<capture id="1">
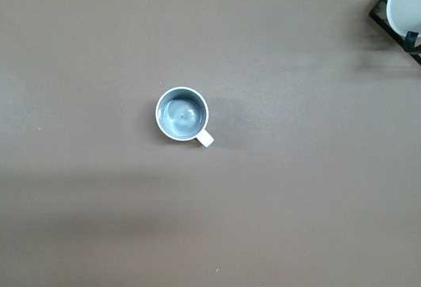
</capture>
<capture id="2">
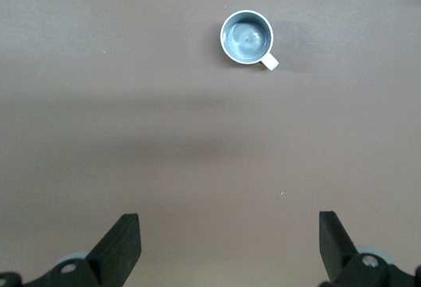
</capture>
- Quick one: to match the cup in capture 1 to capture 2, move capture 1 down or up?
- Up
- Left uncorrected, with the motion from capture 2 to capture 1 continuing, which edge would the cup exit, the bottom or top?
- Bottom
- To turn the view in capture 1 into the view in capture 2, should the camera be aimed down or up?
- Down
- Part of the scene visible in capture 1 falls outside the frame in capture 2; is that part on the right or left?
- Right
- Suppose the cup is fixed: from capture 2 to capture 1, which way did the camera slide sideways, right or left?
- Right
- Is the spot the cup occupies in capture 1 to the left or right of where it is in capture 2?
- Left
